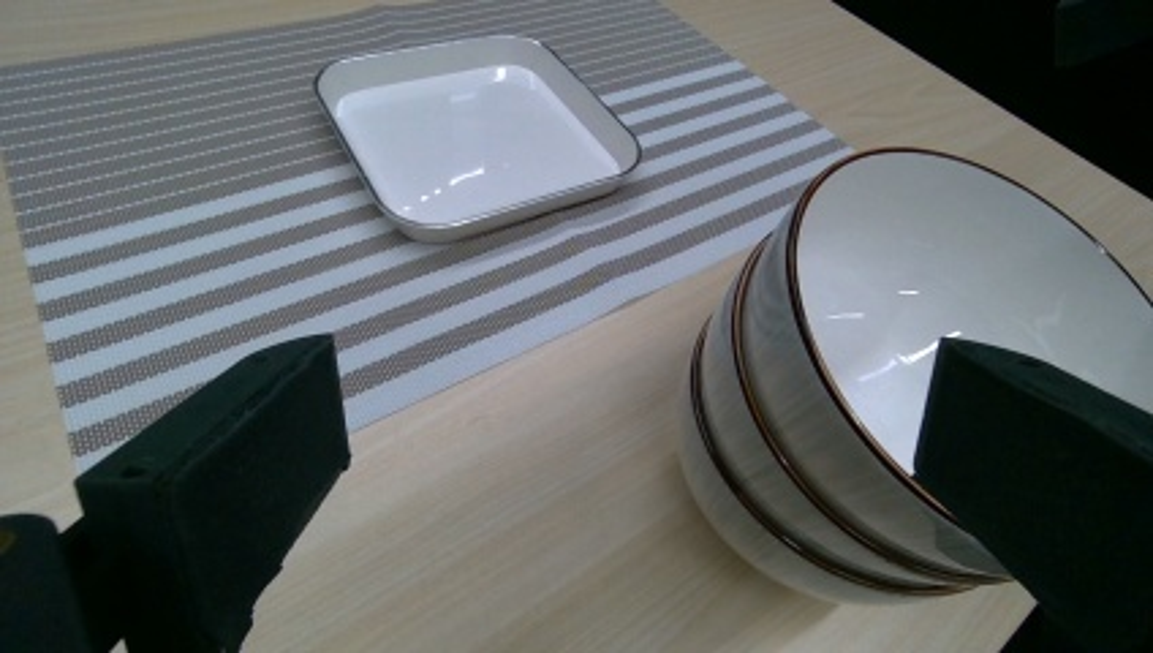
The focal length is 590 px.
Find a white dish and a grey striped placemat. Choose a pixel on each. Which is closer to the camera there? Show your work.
White dish: pixel (482, 140), depth ≈ 34.6 cm
Grey striped placemat: pixel (213, 248), depth ≈ 27.3 cm
Depths: 27.3 < 34.6
Closer: grey striped placemat
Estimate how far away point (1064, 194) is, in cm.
41.1
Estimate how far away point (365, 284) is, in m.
0.27
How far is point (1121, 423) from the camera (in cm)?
6.3
